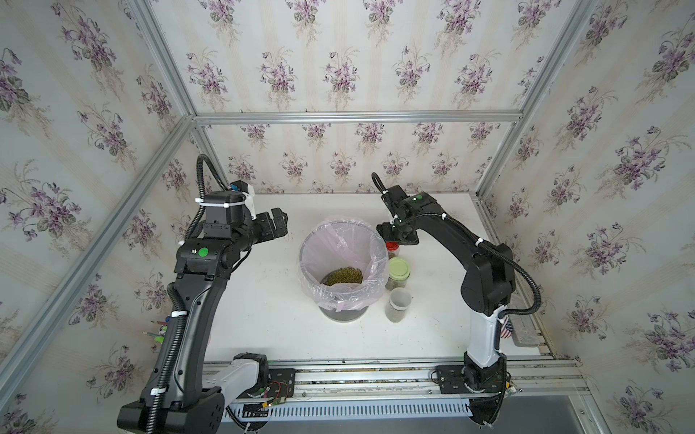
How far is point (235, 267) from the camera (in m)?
0.55
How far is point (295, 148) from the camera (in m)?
1.10
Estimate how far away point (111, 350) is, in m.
0.64
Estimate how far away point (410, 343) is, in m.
0.82
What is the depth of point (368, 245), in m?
0.75
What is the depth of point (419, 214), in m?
0.63
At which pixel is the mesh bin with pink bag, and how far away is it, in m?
(343, 267), 0.952 m
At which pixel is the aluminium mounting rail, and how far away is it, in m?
(335, 379), 0.763 m
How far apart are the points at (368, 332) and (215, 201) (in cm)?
62.1
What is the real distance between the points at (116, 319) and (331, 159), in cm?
86.1
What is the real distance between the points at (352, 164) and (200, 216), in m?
0.78
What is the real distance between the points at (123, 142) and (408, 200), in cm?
75.2
